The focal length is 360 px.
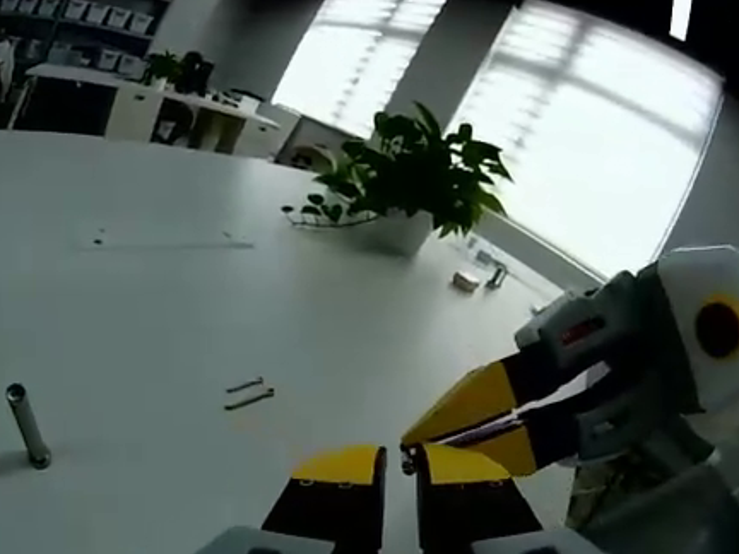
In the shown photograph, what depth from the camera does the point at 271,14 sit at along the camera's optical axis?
4053 mm

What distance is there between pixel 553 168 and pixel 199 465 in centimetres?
254.2

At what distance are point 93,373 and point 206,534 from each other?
154 mm

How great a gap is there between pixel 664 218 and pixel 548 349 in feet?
8.09

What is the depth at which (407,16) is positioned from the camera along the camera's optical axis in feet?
9.26

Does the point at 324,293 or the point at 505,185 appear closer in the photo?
the point at 324,293

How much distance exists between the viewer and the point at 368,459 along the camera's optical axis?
9.9cm

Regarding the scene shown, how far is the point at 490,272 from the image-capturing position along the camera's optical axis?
3.964 feet

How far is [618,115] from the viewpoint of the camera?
6.085 feet

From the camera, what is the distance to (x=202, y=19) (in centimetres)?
383.1

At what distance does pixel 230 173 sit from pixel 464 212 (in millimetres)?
611

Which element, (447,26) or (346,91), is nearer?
(447,26)

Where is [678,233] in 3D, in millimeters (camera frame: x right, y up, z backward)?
(1931, 298, -1653)

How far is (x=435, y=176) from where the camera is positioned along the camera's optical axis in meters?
0.81

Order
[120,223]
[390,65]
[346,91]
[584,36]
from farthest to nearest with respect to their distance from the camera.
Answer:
[346,91]
[390,65]
[584,36]
[120,223]

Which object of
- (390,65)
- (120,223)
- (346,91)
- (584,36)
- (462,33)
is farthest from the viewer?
(346,91)

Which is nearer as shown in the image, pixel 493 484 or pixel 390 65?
pixel 493 484

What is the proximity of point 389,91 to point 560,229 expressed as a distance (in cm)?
193.4

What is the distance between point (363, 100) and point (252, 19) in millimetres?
3087

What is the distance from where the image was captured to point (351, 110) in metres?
3.23

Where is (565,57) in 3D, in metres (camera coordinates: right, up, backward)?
(1.404, 1.646, -2.018)

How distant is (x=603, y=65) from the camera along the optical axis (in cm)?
186.3

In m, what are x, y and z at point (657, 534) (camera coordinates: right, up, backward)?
(0.237, -0.216, -0.169)
